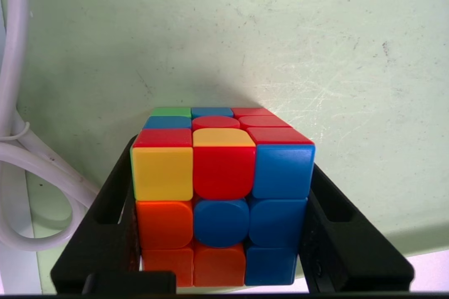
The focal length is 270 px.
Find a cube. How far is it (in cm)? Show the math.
Position in the image: (220, 195)
Edges: (193, 160), (255, 160)
Apparent span = 255 − 193 = 62 px
Actual span ≈ 2.0 cm
Depth = focal length × actual span ÷ apparent span = 270 × 2.0 ÷ 62 = 8.7 cm
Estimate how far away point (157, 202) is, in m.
0.09
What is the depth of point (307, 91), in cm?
12.8
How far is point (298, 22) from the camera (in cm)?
11.8
